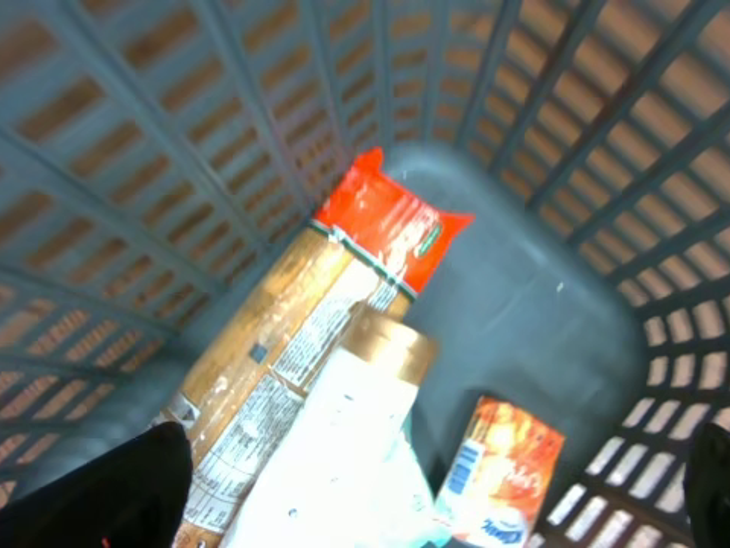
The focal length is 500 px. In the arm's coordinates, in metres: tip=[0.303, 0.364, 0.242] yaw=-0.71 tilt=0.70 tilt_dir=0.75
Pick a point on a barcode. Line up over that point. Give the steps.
Barcode: pixel (466, 461)
Going straight down, the gripper lands at: (396, 418)
Gap right in the picture ≈ 0.040 m
Gap up in the picture ≈ -0.024 m
Picture right, in the arm's axes = (cos(yaw), sin(yaw)) = (cos(-0.71), sin(-0.71)) = (0.758, -0.652)
Picture up, in the arm's axes = (-sin(yaw), cos(yaw)) = (0.652, 0.758)
Move = gap right * picture right + gap up * picture up = 0.040 * (0.758, -0.652) + (-0.024) * (0.652, 0.758) = (0.015, -0.044) m
New position = tip + move = (0.303, 0.364) + (0.015, -0.044) = (0.318, 0.320) m
Length of the move = sqrt(0.015^2 + (-0.044)^2) = 0.046 m
Lined up before the move (within 0.02 m)? 0.046 >= 0.02, so no
